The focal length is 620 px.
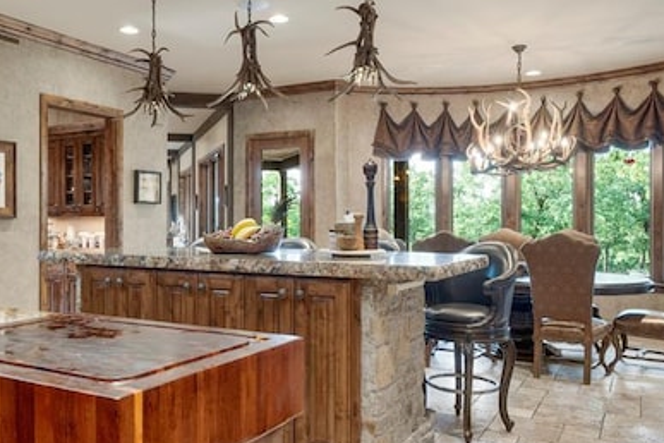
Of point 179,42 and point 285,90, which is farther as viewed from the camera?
point 285,90

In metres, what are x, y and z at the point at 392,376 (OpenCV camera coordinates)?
(0.28, 0.74, 2.98)

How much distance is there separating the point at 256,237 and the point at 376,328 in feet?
2.97

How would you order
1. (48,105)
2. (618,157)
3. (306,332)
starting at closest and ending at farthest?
(306,332)
(48,105)
(618,157)

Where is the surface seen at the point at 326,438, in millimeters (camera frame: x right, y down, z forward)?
(-30, 1005, 2874)

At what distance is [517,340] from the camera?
5613 millimetres

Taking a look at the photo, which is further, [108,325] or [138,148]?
[138,148]

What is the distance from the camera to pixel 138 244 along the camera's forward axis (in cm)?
620

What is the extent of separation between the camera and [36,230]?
5.00 meters

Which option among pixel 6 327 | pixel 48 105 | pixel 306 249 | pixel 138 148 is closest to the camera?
pixel 6 327

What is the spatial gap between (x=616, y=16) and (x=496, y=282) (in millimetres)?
3111

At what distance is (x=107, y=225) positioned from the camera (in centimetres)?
592

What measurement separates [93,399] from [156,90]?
3.31 meters

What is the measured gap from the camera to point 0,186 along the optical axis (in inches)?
184

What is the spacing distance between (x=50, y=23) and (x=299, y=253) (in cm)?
306

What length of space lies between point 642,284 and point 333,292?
352 centimetres

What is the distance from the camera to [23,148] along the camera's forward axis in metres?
4.89

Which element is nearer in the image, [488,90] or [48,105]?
[48,105]

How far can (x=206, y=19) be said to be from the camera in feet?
16.5

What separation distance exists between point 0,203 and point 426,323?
11.2 feet

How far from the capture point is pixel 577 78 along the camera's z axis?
7.41m

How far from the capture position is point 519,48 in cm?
614

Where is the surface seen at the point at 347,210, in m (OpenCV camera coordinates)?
(0.16, -0.13, 7.39)
